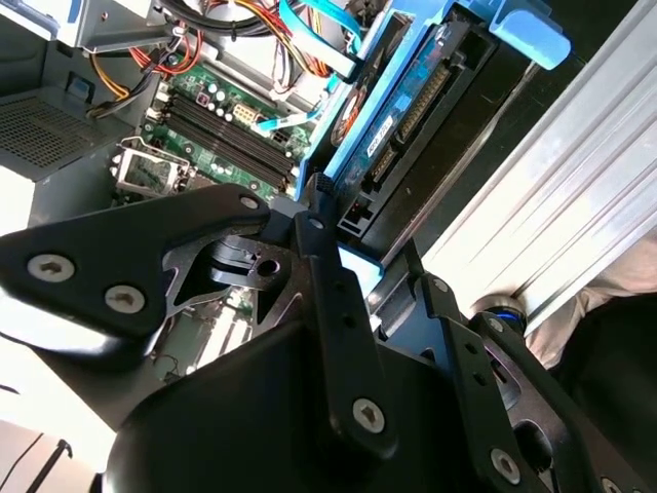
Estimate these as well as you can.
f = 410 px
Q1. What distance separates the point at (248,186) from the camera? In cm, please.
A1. 43.4

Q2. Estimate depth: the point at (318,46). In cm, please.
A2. 20.5

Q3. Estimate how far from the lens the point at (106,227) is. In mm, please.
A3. 77

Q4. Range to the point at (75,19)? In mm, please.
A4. 229

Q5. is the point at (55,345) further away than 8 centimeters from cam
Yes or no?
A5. no

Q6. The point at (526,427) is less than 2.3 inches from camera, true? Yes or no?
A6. no

